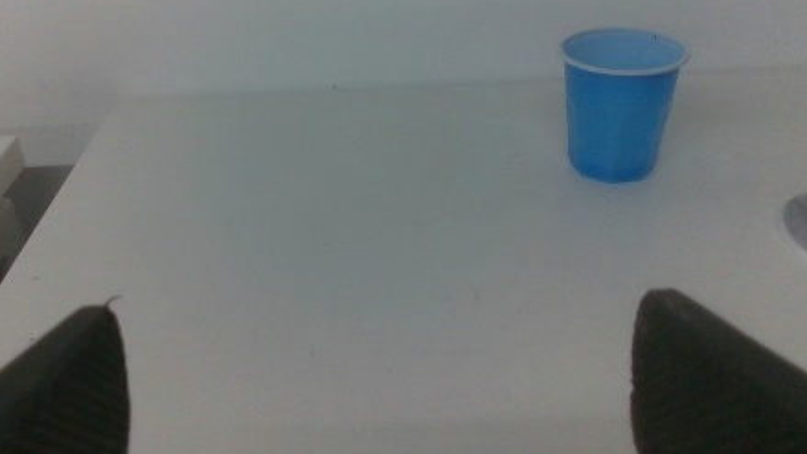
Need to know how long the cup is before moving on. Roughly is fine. Roughly 95 mm at its longest.
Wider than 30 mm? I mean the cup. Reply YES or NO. YES
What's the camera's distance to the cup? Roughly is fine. Depth: 479 mm.
